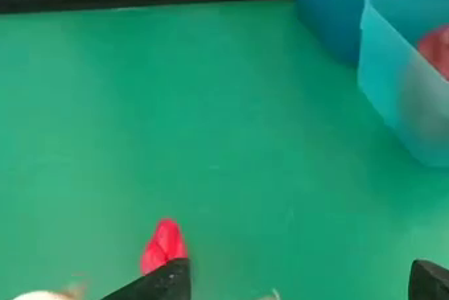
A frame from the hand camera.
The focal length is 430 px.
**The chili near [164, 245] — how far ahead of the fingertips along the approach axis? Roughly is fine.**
0.10 meters.

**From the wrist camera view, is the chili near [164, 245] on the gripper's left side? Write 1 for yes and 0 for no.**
1

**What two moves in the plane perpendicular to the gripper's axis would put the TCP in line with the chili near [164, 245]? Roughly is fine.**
Left 0.06 meters, then down 0.04 meters.

